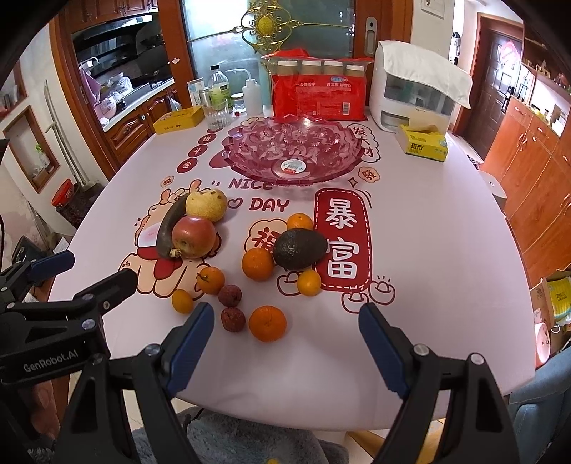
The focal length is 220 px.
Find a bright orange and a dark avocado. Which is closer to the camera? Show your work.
Bright orange: pixel (266, 323), depth: about 24.1 cm
Dark avocado: pixel (298, 248), depth: about 28.0 cm
Comparison: 24.1 < 28.0
Closer: bright orange
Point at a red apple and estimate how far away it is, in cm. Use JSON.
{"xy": [193, 236], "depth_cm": 29.3}
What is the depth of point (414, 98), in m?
0.43
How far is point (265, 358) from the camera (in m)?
0.25
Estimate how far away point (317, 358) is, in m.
0.25
